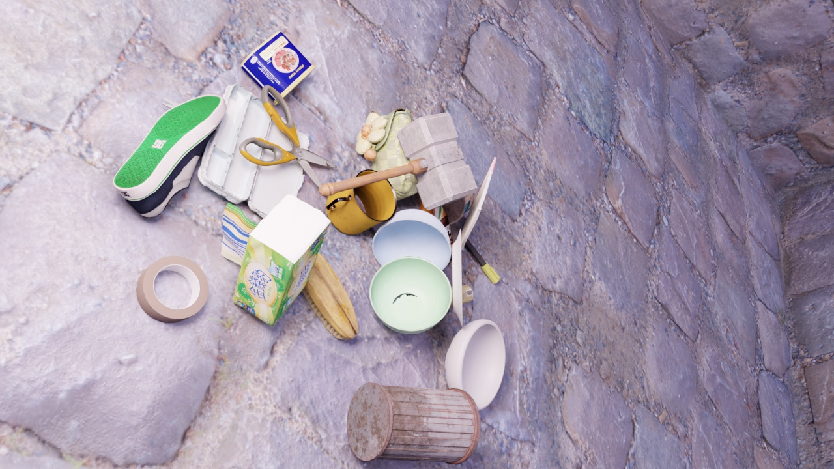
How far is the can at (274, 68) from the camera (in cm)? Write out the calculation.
Opposite edges: (258, 46), (296, 85)
Physical size ≈ 10.3 cm
Size in the image = √((296 - 258)² + (85 - 46)²) = 54 px
Focal length ≈ 600 px
Depth = focal length × physical size / size in the image = 600 × 10.3 / 54 = 114.4 cm
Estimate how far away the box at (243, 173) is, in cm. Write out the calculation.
Opposite edges: (209, 140), (301, 185)
Physical size ≈ 17.6 cm
Size in the image = √((301 - 209)² + (185 - 140)²) = 102 px
Depth = focal length × physical size / size in the image = 600 × 17.6 / 102 = 103.5 cm
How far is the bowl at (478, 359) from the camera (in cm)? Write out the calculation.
Opposite edges: (479, 319), (479, 410)
Physical size ≈ 17.9 cm
Size in the image = 410 - 319 = 91 px
Depth = focal length × physical size / size in the image = 600 × 17.9 / 91 = 118.0 cm
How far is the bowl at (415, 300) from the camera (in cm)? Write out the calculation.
Opposite edges: (369, 296), (451, 296)
Physical size ≈ 15.4 cm
Size in the image = 451 - 369 = 82 px
Depth = focal length × physical size / size in the image = 600 × 15.4 / 82 = 112.7 cm
